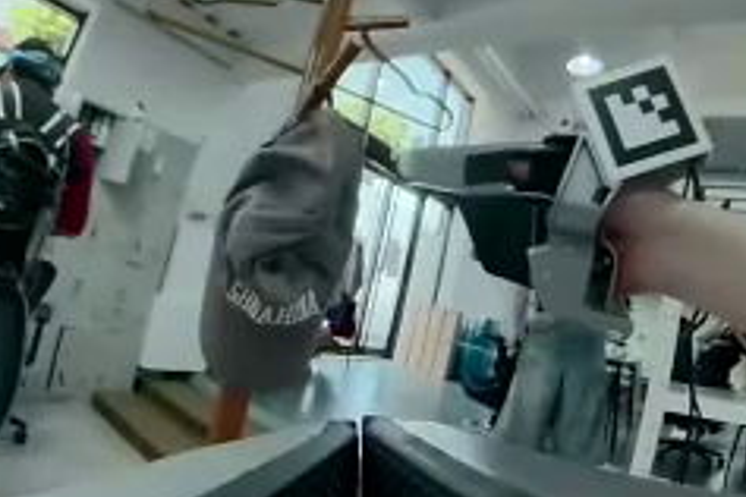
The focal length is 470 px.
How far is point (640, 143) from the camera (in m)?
0.25
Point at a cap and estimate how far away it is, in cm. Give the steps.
Location: (288, 212)
Edges: (258, 390), (306, 114)
Size in pixels = sqrt((306 - 258)^2 + (390 - 114)^2) = 280 px
Physical size ≈ 29.9 cm
Depth = focal length * physical size / size in pixels = 470 * 29.9 / 280 = 50.2 cm
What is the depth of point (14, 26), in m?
3.07
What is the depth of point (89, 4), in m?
3.31
